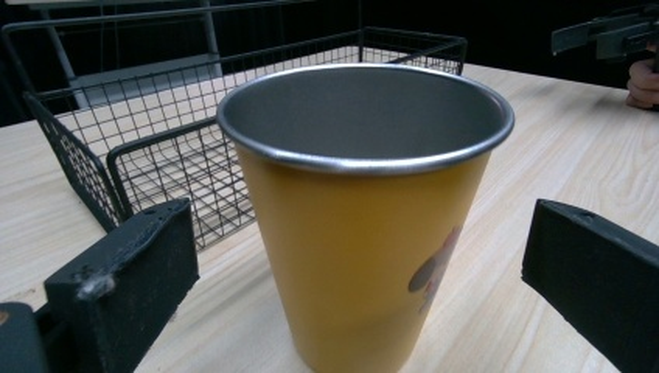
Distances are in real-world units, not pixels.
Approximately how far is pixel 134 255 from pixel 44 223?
9.59 inches

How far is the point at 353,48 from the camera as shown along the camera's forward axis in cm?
70.7

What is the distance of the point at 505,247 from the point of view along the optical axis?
208mm

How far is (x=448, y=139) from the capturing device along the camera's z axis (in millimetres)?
122

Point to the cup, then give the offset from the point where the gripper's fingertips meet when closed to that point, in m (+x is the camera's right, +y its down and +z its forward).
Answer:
[366,210], offset (-0.001, -0.002, -0.035)

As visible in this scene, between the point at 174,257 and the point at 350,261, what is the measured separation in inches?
1.72

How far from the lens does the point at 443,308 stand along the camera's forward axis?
0.565 feet

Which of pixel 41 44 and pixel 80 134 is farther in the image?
pixel 41 44

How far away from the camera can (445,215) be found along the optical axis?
0.285 ft

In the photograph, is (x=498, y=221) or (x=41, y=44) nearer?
(x=498, y=221)

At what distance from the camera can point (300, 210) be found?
0.280 ft

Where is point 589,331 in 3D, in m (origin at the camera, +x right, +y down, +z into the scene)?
(0.058, 0.032, 0.074)

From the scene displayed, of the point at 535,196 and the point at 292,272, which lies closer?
the point at 292,272

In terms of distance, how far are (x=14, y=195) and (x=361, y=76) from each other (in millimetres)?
301

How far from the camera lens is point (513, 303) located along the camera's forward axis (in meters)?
0.173

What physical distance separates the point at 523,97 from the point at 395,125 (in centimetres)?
38.3

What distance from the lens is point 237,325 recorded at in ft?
0.548

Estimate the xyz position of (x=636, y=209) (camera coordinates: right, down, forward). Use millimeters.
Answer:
(216, 16, 236)
